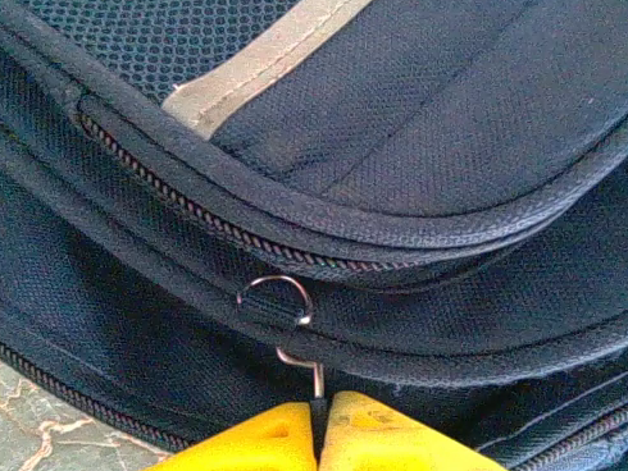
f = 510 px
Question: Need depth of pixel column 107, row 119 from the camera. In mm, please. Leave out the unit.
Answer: 87

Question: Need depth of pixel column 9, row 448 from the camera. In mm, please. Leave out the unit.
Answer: 146

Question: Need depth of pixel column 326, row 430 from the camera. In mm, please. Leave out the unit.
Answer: 78

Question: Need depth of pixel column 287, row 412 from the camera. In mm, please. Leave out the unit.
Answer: 83

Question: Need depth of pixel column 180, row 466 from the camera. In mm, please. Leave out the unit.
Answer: 68

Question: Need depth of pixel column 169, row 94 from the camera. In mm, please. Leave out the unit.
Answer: 90

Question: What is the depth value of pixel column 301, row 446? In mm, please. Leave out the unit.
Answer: 72

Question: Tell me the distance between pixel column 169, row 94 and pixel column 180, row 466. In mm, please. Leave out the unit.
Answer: 61

